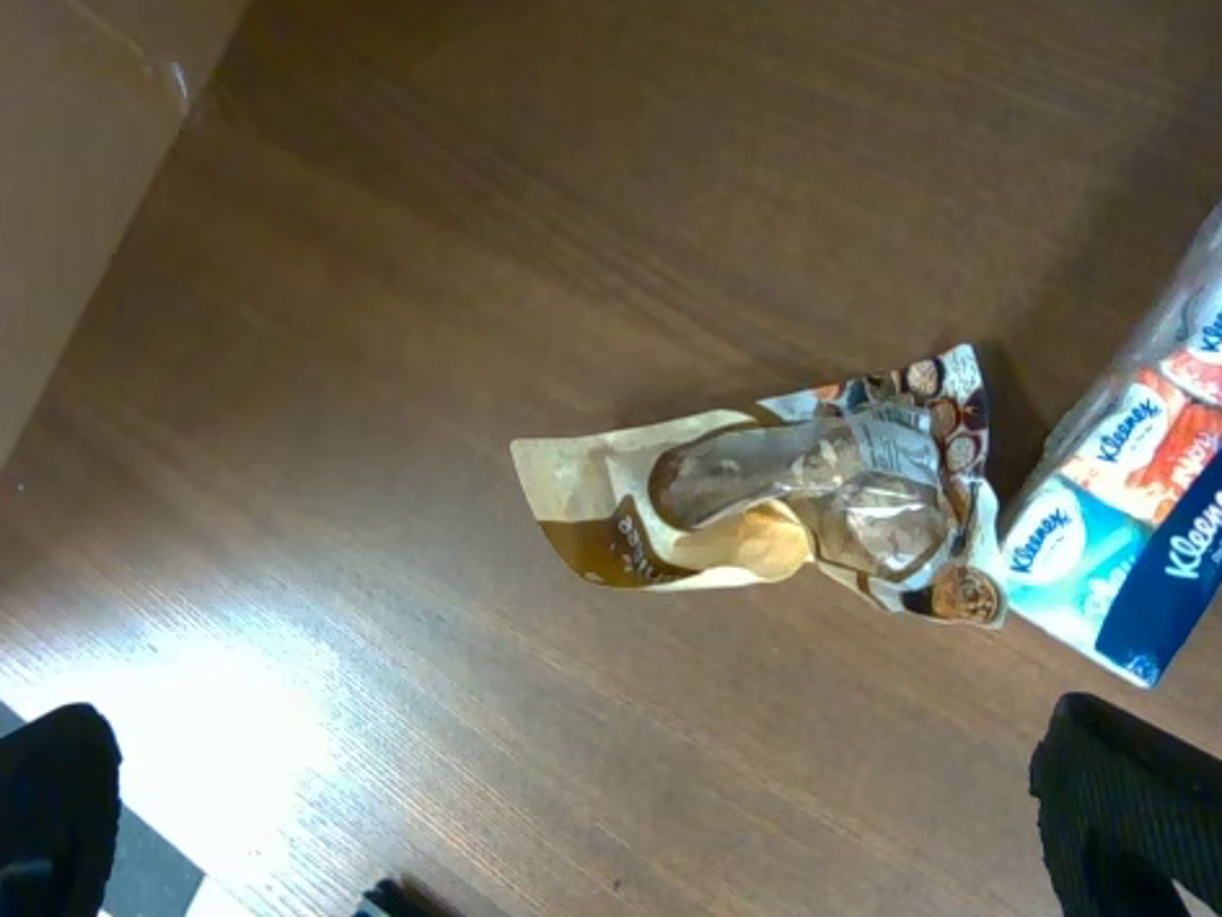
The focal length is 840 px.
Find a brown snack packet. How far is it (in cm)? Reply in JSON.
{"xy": [702, 501], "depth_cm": 38.1}
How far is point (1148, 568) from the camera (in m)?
0.32
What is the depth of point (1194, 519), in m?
0.31
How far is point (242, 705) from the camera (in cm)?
47.3
